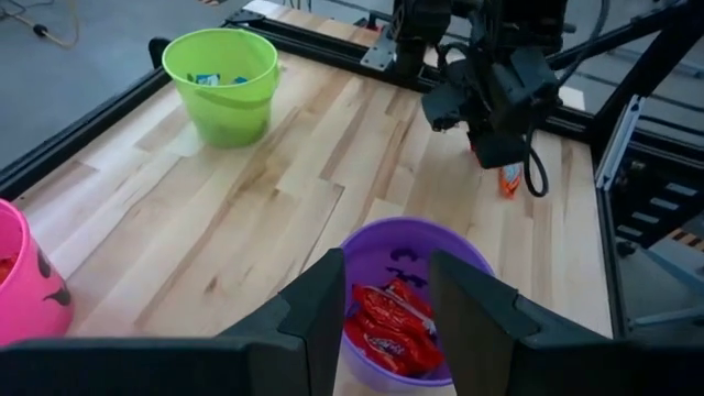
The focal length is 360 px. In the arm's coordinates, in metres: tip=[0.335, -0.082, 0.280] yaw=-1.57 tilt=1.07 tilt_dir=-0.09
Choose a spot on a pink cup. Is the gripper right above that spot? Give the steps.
Pink cup: at (35, 296)
Going straight down, the gripper lands: below the image
Error right in the image: about -0.242 m
Error up in the image: about 0.072 m
Image right, in the arm's axes = (cos(yaw), sin(yaw)) = (cos(-1.57), sin(-1.57)) = (0.001, -1.000)
Image up, in the arm's axes = (-sin(yaw), cos(yaw)) = (1.000, 0.001)
Move = error right * image right + error up * image up = -0.242 * (0.001, -1.000) + 0.072 * (1.000, 0.001) = (0.072, 0.242) m
New position = tip + move = (0.335, -0.082) + (0.072, 0.242) = (0.407, 0.160) m
Distance to move = sqrt(0.072^2 + 0.242^2) = 0.252 m
Lined up (within 0.02 m)? 0.252 >= 0.02, so no
